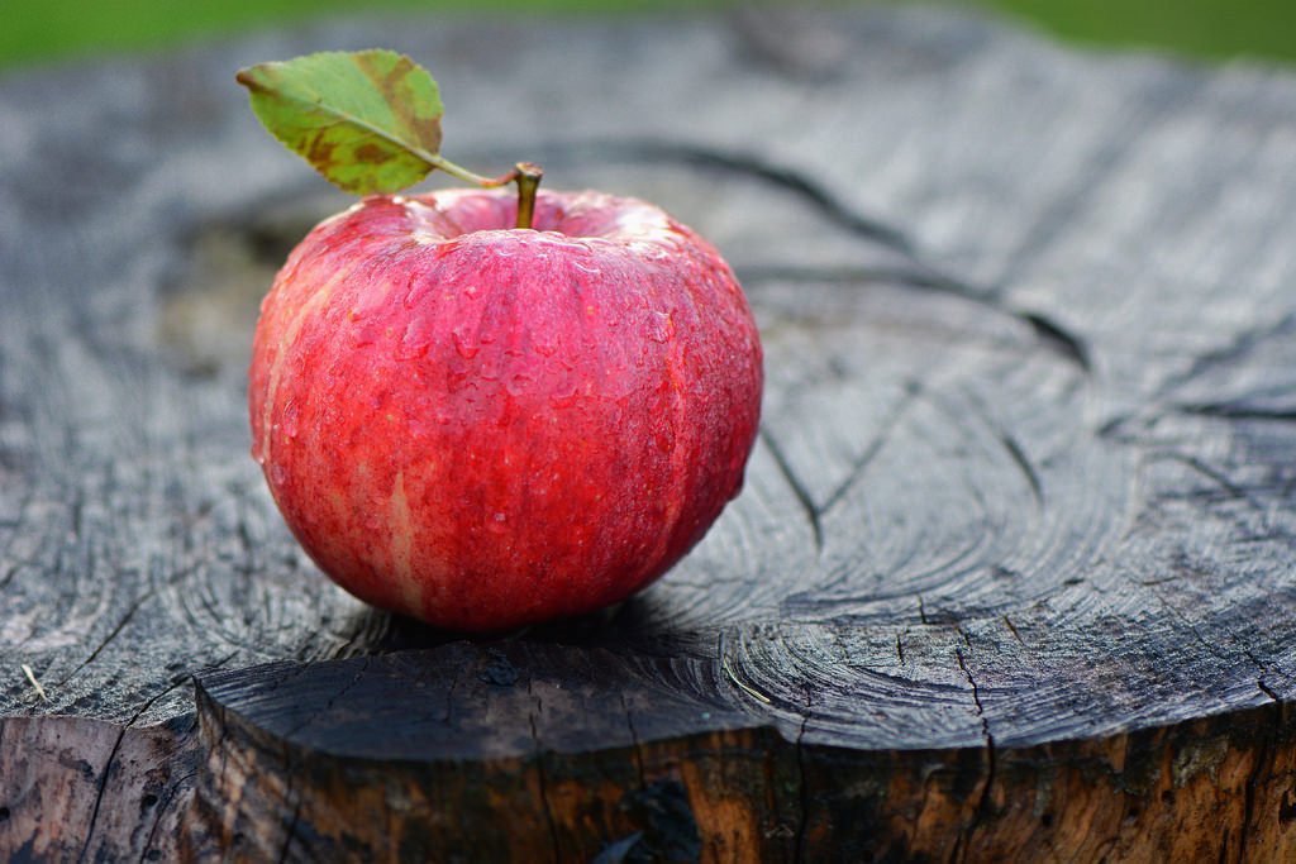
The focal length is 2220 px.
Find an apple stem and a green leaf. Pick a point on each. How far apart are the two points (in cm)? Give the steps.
Apple stem: at (517, 175), depth ≈ 33.2 cm
Green leaf: at (352, 117), depth ≈ 33.3 cm
Offset in the image plane ≈ 2.6 cm
Depth offset = 33.3 - 33.2 = 0.1 cm
Total distance = √(offset in the image plane² + depth offset²) = √(2.6² + 0.1²) = 2.6 cm
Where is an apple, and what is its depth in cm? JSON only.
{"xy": [486, 368], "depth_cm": 31.3}
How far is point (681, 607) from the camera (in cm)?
34.7
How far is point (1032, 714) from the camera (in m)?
0.305
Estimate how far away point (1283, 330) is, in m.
0.441
